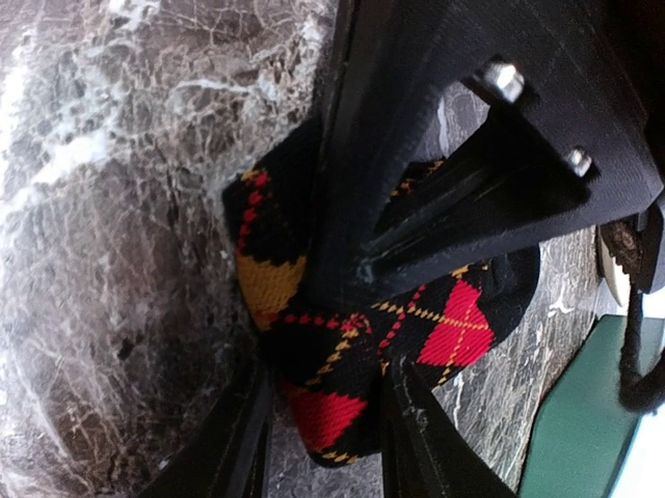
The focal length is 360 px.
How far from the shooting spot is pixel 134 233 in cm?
7.3

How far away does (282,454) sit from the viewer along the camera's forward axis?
98 mm

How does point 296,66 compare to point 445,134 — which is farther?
point 445,134

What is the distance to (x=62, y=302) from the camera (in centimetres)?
6.4

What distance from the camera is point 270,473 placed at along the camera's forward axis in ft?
0.32

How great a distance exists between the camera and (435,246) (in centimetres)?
7.0

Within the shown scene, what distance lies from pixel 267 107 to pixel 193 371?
0.233ft

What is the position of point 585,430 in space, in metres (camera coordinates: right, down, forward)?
(0.186, 0.127, 0.182)

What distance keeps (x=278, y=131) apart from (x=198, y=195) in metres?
0.03

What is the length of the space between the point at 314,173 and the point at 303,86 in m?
0.04

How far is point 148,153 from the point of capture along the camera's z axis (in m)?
0.07

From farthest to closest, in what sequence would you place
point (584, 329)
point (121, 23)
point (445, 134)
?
point (584, 329), point (445, 134), point (121, 23)

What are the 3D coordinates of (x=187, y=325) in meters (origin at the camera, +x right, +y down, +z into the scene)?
(-0.033, 0.018, 0.081)

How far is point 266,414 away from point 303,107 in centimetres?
8.2

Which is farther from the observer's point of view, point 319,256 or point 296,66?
point 296,66

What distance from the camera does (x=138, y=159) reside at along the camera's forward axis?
0.07m

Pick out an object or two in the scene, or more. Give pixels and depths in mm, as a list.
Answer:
- sock [343, 374]: 81 mm

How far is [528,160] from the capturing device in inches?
2.57
